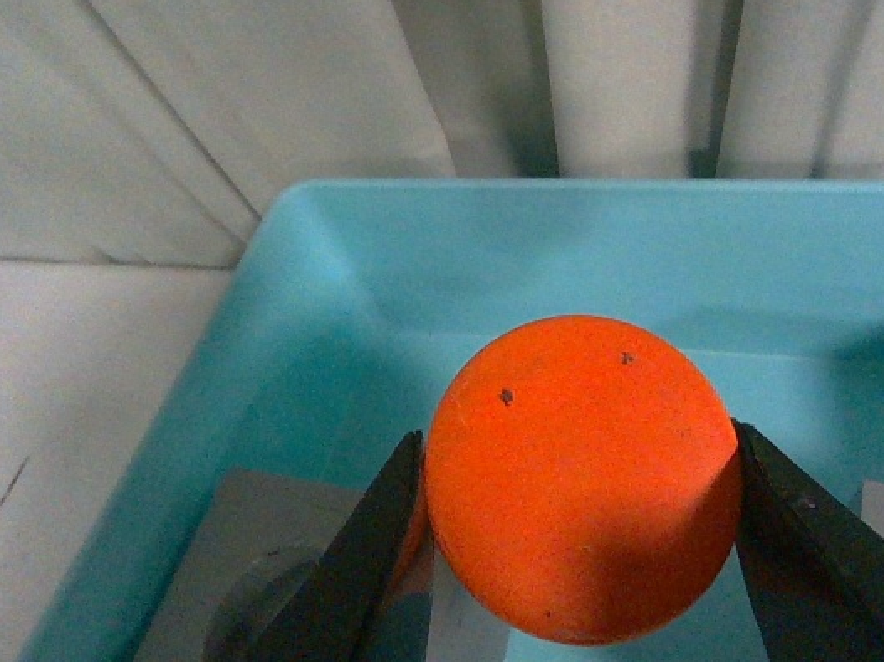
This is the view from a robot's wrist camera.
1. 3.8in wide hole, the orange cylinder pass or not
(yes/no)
Yes
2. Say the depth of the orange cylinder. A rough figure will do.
Looks like 3in.
